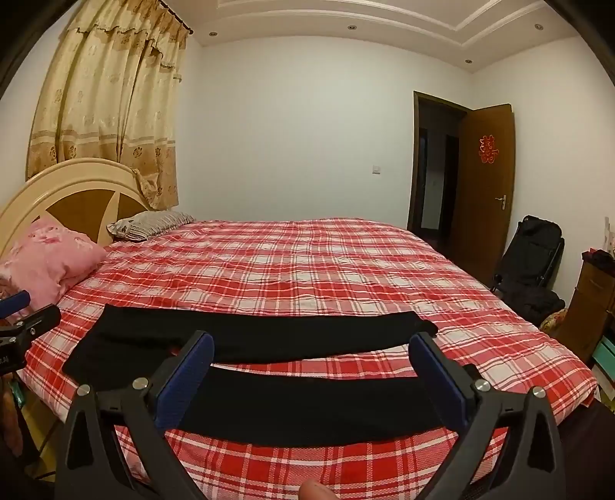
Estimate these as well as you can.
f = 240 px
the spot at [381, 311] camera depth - 58.6 centimeters
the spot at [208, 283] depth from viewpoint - 69.4 centimeters
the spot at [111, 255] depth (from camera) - 87.6 centimeters
